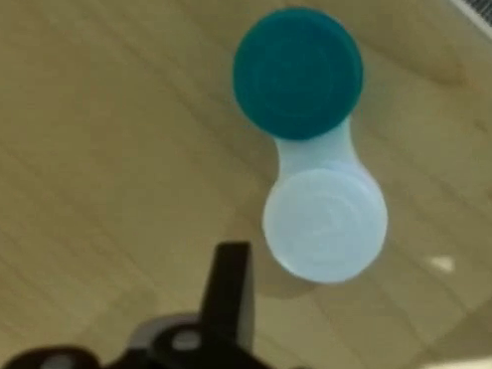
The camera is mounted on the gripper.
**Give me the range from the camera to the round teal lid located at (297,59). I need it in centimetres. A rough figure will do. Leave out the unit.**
16

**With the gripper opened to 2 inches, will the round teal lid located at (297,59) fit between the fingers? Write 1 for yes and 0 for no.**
1

